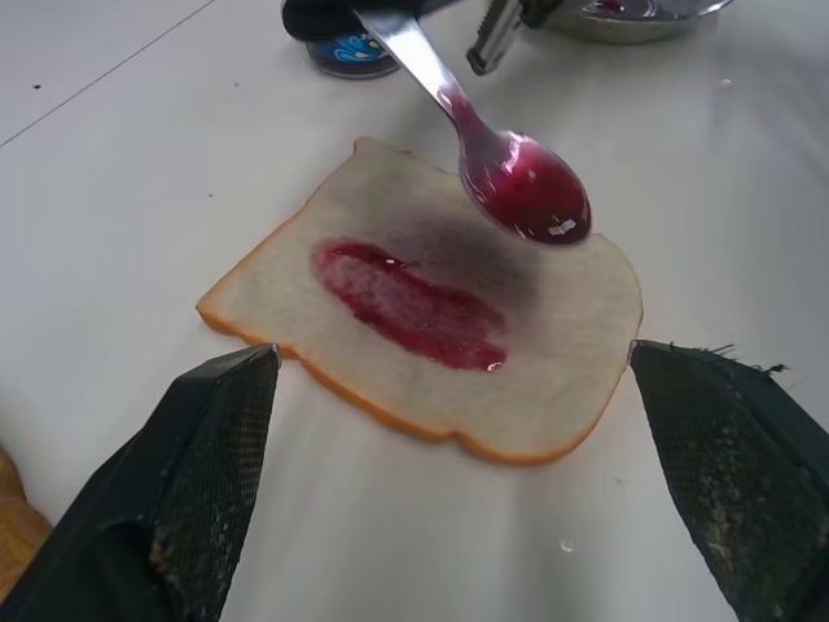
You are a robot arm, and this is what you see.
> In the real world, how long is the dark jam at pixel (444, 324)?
approx. 7.6 cm
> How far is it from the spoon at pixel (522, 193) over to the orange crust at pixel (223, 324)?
approx. 10.6 cm
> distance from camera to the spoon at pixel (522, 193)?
approx. 13.3 cm
